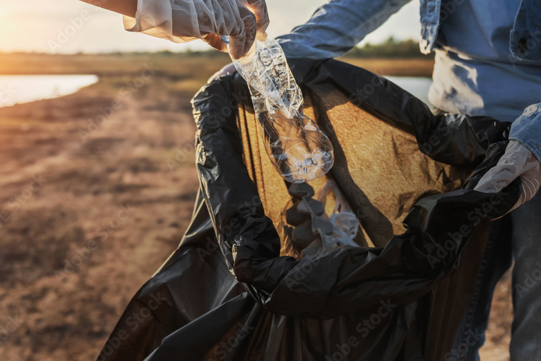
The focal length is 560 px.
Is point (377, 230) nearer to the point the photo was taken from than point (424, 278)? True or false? False
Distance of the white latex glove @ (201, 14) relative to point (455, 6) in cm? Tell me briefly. Just about 42.5 cm.
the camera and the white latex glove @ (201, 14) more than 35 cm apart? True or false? True
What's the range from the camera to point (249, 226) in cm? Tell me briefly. Its depth is about 65.8 cm.
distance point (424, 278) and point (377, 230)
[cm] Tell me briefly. Looks like 26.5 cm.
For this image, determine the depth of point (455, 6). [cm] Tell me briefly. Roughly 85.8 cm.
